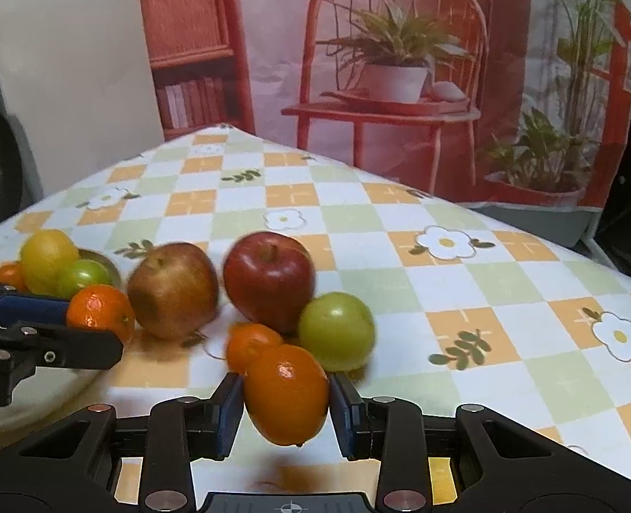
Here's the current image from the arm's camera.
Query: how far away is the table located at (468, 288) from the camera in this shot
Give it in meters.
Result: ~0.310 m
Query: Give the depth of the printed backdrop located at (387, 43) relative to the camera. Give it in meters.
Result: ~0.772 m
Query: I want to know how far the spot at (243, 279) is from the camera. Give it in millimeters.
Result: ~246 mm
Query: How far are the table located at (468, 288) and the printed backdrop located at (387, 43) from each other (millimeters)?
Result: ~667 mm
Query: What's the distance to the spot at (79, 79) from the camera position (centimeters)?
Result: ~100.5 cm
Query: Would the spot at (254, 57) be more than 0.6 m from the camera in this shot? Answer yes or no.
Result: yes
